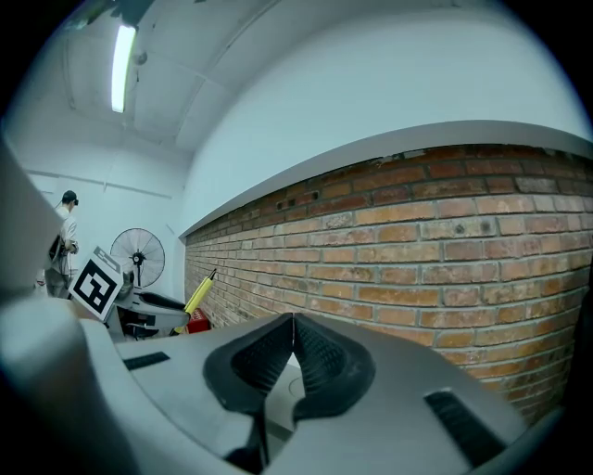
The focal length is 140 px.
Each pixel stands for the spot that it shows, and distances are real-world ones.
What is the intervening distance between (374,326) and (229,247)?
3.013 feet

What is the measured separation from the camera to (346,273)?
421 mm

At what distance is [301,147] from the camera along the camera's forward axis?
40.6 cm

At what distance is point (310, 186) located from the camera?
1.783 feet

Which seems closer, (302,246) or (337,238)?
(337,238)

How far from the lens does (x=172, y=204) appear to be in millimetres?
1863

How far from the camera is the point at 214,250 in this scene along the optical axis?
107.3 cm

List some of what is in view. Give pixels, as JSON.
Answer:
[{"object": "person", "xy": [62, 236]}]

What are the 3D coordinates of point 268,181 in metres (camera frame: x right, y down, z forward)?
(-0.110, -0.225, 0.511)

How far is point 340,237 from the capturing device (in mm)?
447

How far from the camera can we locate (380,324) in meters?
0.332

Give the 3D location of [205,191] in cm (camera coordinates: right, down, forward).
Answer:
(-77.5, -40.7, 102.9)

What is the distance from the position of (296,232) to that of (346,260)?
0.231 meters

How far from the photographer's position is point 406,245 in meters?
0.323

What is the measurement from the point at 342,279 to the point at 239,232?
26.65 inches

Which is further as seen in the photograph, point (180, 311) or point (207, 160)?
point (207, 160)

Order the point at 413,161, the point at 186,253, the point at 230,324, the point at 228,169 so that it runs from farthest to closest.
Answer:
the point at 186,253
the point at 230,324
the point at 228,169
the point at 413,161

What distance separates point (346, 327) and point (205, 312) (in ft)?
5.108
